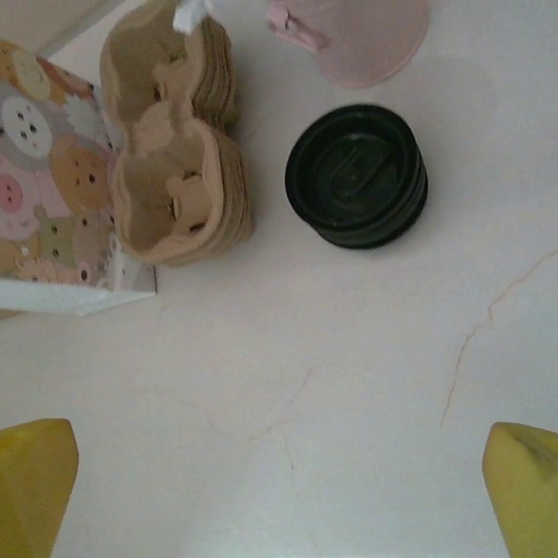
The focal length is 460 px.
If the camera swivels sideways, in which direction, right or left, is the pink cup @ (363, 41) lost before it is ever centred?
left
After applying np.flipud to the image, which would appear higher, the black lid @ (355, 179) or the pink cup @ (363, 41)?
the black lid
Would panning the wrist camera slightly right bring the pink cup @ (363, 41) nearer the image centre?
yes
